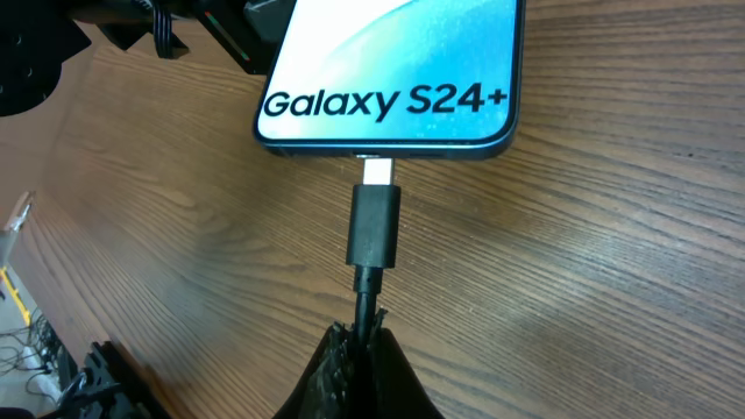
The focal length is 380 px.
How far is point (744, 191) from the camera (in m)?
0.202
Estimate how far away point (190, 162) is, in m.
0.465
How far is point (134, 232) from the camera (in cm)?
49.5
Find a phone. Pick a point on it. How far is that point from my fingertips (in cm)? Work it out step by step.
Where the fingertips would meet: pixel (368, 346), depth ≈ 9.5 cm
Phone: pixel (394, 80), depth ≈ 10.5 cm
Ahead = object depth - fingertip depth = 10.5 - 9.5 = 1.0 cm
Right of the fingertips ≈ 0.7 cm
Down from the fingertips ≈ -7.0 cm
Total distance = sqrt(ahead^2 + right^2 + down^2) = sqrt(1.0^2 + 0.7^2 + (-7.0)^2) = 7.1 cm
